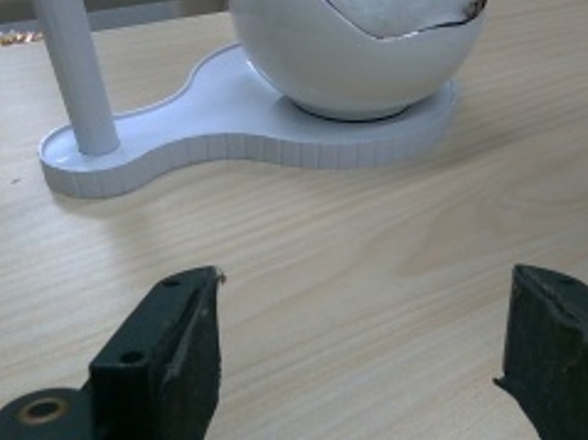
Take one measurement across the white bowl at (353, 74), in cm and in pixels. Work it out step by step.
Real size ≈ 11.2 cm
Opposite edges: (240, 37), (460, 62)
Size in pixels = √((460 - 240)² + (62 - 37)²) = 221 px
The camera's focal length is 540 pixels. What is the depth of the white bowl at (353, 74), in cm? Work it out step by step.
Depth = focal length × real size / size in pixels = 540 × 11.2 / 221 = 27.4 cm
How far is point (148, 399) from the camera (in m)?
0.069
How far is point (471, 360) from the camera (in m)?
0.193
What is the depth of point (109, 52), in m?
0.400
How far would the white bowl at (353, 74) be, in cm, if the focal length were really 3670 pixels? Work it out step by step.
Depth = focal length × real size / size in pixels = 3670 × 11.2 / 221 = 186.0 cm
